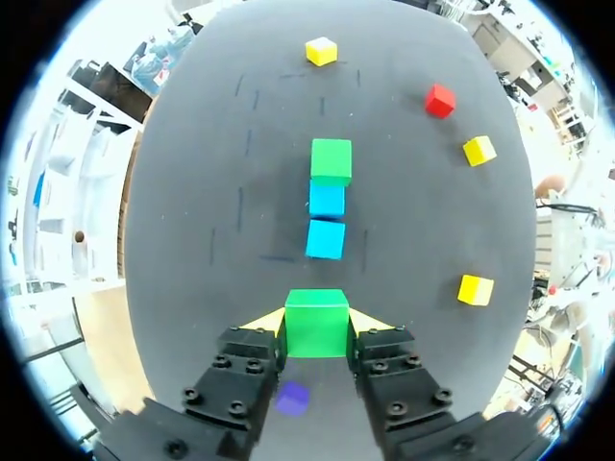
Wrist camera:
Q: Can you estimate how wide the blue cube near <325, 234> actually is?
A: Roughly 0.030 m
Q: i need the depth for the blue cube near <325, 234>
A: Roughly 0.170 m
